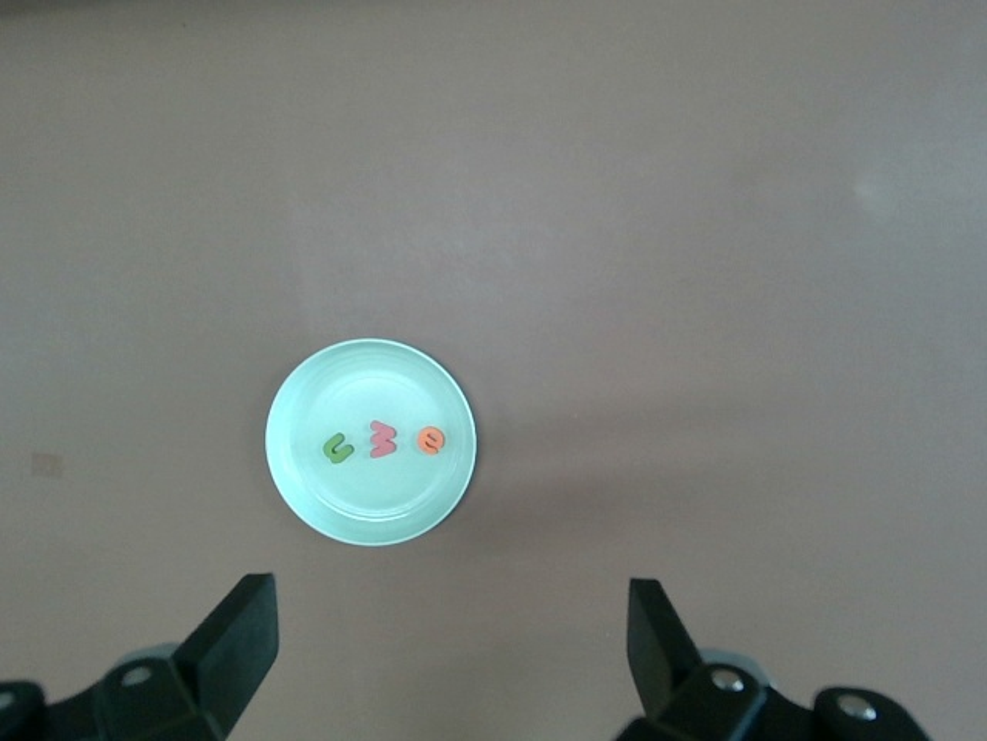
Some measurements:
> How far would my fingertips travel in a straight line to get to the green plate at (372, 500) in centimeters? Format: JSON
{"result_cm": 44.1}
